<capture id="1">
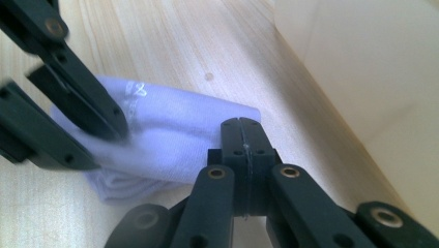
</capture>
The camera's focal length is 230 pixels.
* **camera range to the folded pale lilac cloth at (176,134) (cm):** 10.3
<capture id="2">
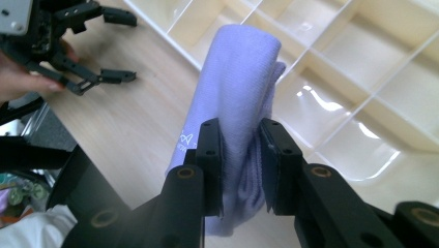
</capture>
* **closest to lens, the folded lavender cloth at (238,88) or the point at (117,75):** folded lavender cloth at (238,88)
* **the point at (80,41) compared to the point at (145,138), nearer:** point at (145,138)
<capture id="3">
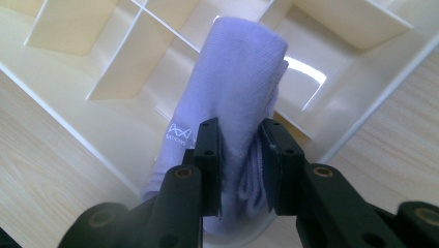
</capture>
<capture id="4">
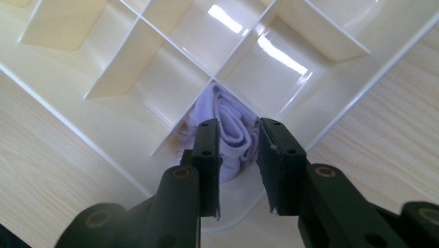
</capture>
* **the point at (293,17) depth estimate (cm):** 14.6
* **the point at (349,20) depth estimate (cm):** 15.8
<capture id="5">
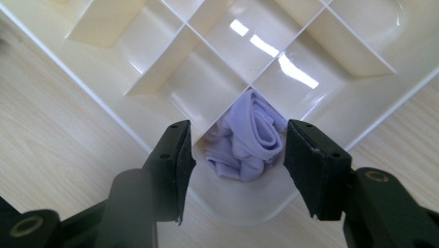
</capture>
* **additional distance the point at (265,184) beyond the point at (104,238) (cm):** 11.0
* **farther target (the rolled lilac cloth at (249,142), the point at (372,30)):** point at (372,30)
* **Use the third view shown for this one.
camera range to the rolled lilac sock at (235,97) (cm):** 9.0
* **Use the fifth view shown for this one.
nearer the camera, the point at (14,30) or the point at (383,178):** point at (383,178)
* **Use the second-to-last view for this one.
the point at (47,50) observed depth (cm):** 16.1
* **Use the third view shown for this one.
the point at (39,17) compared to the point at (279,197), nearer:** point at (279,197)
